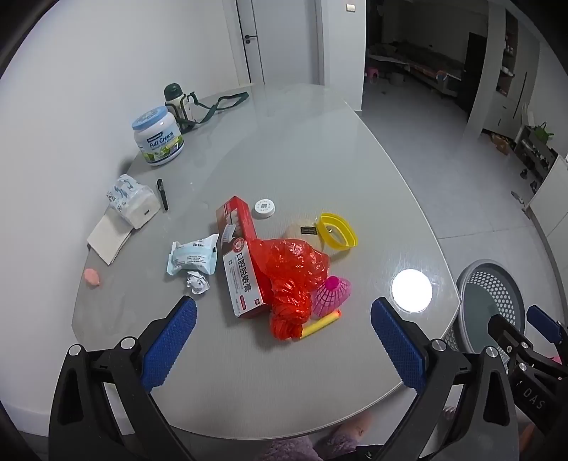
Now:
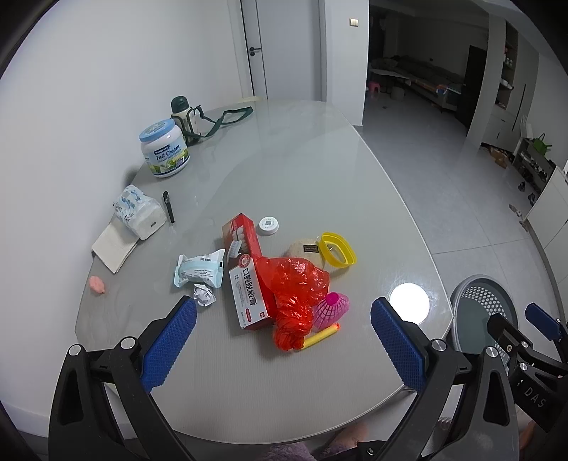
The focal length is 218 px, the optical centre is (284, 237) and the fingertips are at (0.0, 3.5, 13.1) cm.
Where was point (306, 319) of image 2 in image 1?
[304, 305]
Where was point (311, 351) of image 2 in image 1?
[311, 340]
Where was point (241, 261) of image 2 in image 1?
[235, 245]
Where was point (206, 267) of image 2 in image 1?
[199, 253]
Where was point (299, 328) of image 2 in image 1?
[296, 315]
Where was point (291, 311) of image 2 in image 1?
[288, 297]
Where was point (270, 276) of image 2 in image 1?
[265, 259]
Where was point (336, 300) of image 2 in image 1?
[337, 285]
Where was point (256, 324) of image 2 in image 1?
[251, 312]
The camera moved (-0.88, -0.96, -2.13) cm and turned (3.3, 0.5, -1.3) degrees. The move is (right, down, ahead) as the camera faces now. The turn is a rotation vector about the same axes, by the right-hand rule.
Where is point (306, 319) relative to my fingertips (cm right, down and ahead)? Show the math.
Same point in image 1: (304, 305)
Lens distortion: small
Corrected for the turn = (304, 305) rotated by (-3.3, -0.5, 1.3) degrees = (301, 319)
Disparity in x = 301 − 306 = -5 px, too small to triangulate
Depth by eye ≈ 27.7 cm
Right of the camera ≈ 3.0 cm
Down from the camera ≈ 11.0 cm
Offset = (right, down, depth) − fingertips = (3.0, 11.0, 27.7) − (0.0, 3.5, 13.1) = (3.0, 7.5, 14.6) cm
Would closing now pinch that exact spot? no
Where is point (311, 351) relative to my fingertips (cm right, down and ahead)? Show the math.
Same point in image 1: (311, 340)
Lens distortion: too large to triangulate
Depth by eye ≈ 30.2 cm
Right of the camera ≈ 4.2 cm
Down from the camera ≈ 17.7 cm
Offset = (right, down, depth) − fingertips = (4.2, 17.7, 30.2) − (0.0, 3.5, 13.1) = (4.2, 14.2, 17.1) cm
Would closing now pinch that exact spot? no
